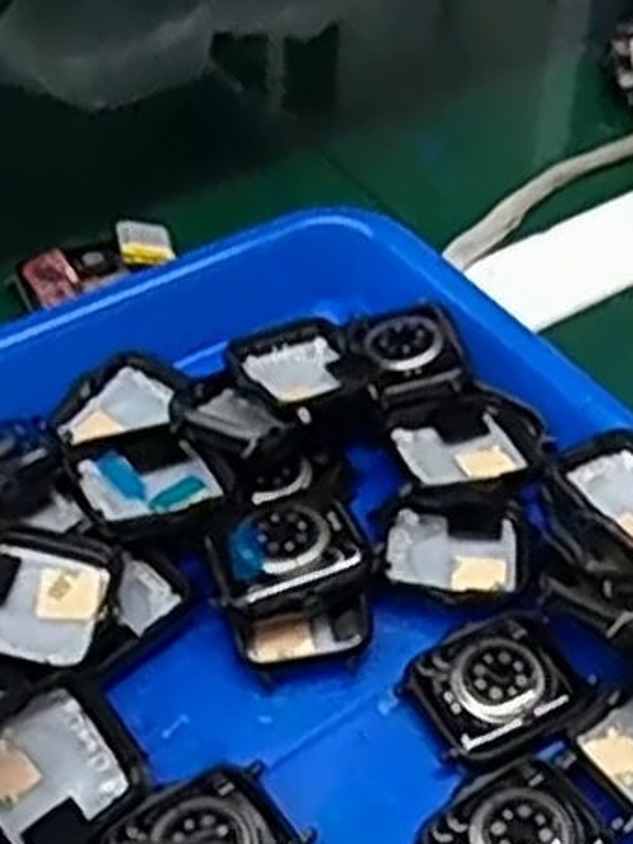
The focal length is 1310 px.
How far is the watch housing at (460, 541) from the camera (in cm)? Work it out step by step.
Edges: (381, 549), (523, 549)
Actual span ≈ 3.9 cm
Span in pixels = 523 - 381 = 142 px
Distance from the camera = focal length × actual span / span in pixels = 1310 × 3.9 / 142 = 36.0 cm
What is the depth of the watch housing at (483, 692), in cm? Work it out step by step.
Edges: (436, 736), (551, 641)
Actual span ≈ 3.8 cm
Span in pixels = √((551 - 436)² + (736 - 641)²) = 149 px
Distance from the camera = focal length × actual span / span in pixels = 1310 × 3.8 / 149 = 33.4 cm
